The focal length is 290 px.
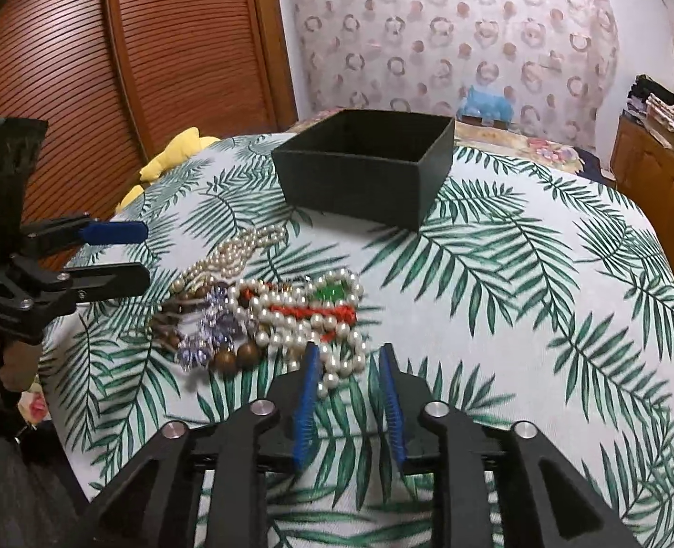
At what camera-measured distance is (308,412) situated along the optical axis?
0.267 ft

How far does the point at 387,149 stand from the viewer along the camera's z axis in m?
0.299

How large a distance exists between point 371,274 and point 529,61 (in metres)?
2.080

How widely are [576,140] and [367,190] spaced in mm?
2110

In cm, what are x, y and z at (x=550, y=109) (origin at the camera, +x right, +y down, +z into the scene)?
(138.2, -109.7, 132.0)

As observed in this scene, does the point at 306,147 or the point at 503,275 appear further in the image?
the point at 306,147

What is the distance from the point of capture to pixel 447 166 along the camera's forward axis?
9.96 inches

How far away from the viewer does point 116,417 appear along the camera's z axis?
136 mm

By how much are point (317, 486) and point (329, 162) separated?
0.205 meters

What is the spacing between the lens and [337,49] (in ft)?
5.724

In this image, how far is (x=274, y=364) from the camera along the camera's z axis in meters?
0.155

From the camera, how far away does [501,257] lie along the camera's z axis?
185 millimetres

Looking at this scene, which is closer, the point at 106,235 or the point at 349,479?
the point at 349,479

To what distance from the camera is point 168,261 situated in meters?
0.241

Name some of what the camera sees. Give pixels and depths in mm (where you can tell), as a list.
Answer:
- leaf-print cloth [517,292]: 162 mm
- brown wooden bead bracelet [236,356]
- slatted wooden door [111,54]

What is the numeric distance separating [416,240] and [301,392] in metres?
0.153

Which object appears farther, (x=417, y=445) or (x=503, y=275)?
(x=503, y=275)

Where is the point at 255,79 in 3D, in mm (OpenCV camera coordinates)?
(-397, -930, 1146)
